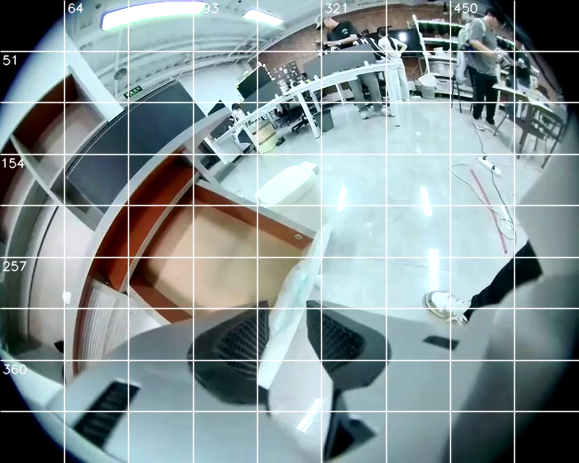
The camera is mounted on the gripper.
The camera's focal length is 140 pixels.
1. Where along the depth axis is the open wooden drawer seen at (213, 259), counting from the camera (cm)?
20.0
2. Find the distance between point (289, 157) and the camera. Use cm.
191.4
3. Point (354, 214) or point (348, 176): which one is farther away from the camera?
point (348, 176)
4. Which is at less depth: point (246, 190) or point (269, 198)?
point (269, 198)
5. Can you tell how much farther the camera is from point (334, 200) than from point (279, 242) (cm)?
77.6
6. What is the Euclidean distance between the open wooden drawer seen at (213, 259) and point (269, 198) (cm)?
43.0
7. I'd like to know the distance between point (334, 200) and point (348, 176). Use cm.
30.1
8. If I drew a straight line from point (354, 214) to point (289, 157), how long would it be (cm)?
151.6
